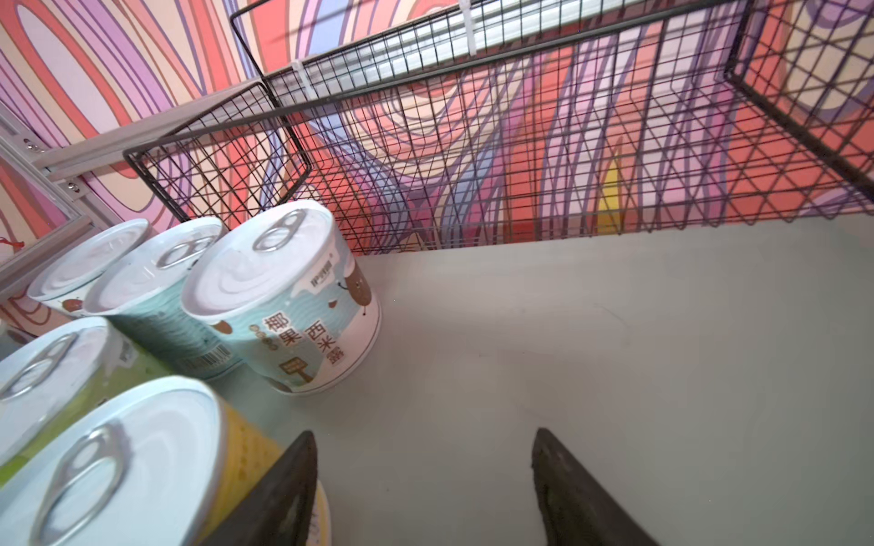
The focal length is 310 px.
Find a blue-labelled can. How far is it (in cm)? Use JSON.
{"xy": [277, 289], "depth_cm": 12.1}
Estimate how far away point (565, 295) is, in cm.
15.2
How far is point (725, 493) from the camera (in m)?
0.089
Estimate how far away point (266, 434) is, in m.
0.148
